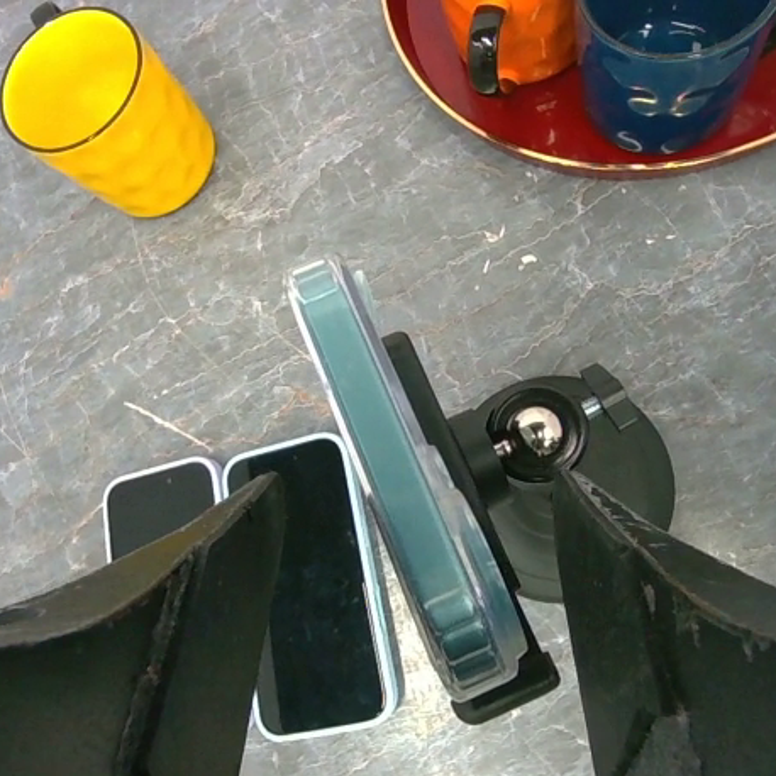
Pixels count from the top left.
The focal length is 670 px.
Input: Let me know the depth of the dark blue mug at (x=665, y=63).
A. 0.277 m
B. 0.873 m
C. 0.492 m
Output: A
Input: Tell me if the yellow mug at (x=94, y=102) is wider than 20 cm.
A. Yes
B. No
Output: B
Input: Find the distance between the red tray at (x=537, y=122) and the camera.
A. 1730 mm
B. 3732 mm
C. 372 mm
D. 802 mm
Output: C
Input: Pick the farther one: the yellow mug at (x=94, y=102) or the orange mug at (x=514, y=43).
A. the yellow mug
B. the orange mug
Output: A
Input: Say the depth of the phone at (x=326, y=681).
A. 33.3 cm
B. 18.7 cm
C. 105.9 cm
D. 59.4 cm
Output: A
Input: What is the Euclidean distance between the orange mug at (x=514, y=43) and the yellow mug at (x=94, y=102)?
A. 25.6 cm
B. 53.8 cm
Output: A
